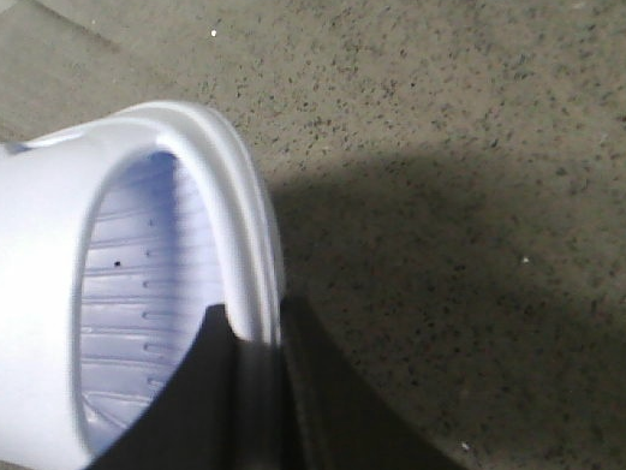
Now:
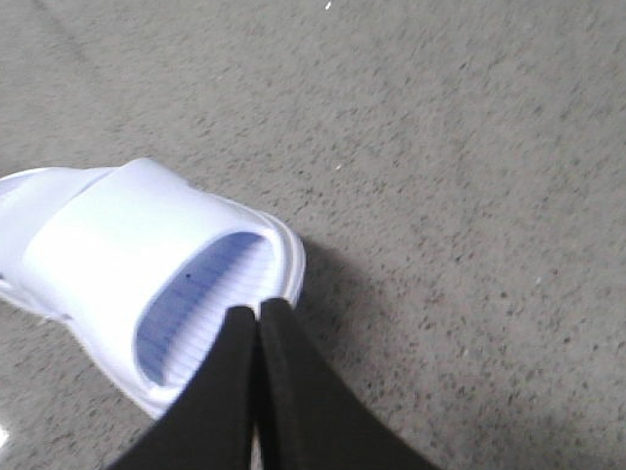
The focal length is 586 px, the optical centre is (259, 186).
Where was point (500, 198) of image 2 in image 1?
[529, 47]
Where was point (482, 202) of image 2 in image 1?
[508, 60]
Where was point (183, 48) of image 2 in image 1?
[177, 16]
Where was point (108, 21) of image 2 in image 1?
[114, 18]
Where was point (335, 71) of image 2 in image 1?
out of view
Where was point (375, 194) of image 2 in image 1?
[384, 97]
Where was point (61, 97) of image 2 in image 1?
[89, 110]
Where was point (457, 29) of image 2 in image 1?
out of view
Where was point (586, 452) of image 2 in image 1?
out of view
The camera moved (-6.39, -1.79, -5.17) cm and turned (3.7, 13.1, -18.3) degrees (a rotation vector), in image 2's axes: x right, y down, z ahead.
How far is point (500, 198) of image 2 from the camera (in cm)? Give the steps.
In image 1: (529, 47)
Lens distortion: small
With the camera's turn undone = (529, 47) rotated by (-3.7, -13.1, 18.3) degrees = (401, 159)
Parallax in x = 401 - 500 = -99 px
Pixels from centre = 401 - 259 = 142 px
Depth = (focal length * move right - pixels from centre * move ahead) / parallax = (586 * (-6.39) - 142 * (-5.17)) / (-99) = (-3744.54 - (-734.14)) / (-99) = -3010.4 / (-99) = 30.4 cm
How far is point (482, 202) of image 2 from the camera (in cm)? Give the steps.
In image 1: (508, 60)
Lens distortion: small
With the camera's turn undone = (508, 60) rotated by (-3.7, -13.1, 18.3) degrees = (381, 163)
Parallax in x = 381 - 482 = -101 px
Pixels from centre = 381 - 259 = 122 px
Depth = (focal length * move right - pixels from centre * move ahead) / parallax = (586 * (-6.39) - 122 * (-5.17)) / (-101) = (-3744.54 - (-630.74)) / (-101) = -3113.8 / (-101) = 30.8 cm
